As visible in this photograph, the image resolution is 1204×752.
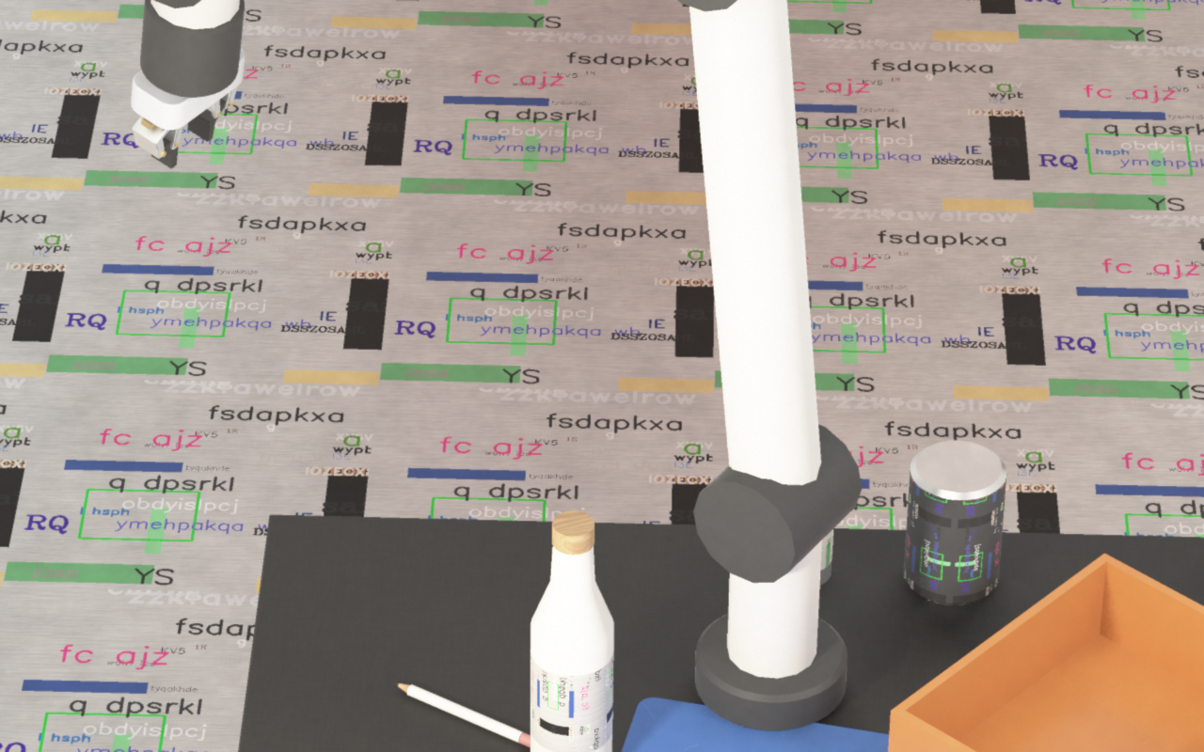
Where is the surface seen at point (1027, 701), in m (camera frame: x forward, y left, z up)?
(3.583, -0.320, -0.245)

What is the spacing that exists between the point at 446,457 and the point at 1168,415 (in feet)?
2.44

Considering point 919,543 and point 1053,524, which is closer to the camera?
point 919,543

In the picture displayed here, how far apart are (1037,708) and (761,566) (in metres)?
0.26

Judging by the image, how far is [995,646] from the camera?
3.53m

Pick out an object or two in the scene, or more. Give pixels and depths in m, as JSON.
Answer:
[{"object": "can", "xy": [955, 523], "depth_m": 3.631}]

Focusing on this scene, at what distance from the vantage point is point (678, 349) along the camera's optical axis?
497.9 cm

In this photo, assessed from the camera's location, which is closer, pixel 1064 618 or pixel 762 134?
pixel 762 134

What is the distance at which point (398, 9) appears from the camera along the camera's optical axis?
18.093ft

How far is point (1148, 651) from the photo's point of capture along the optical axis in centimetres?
361.9

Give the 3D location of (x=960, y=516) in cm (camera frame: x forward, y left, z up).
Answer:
(362.7, -27.3, -10.7)

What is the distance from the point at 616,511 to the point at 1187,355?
65.8 centimetres

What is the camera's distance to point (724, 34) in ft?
10.67

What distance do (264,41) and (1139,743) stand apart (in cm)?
216.7

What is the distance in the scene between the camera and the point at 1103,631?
364.4 cm

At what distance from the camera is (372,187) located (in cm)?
521.7

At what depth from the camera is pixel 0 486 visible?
4777 mm

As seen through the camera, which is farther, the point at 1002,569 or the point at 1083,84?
the point at 1083,84
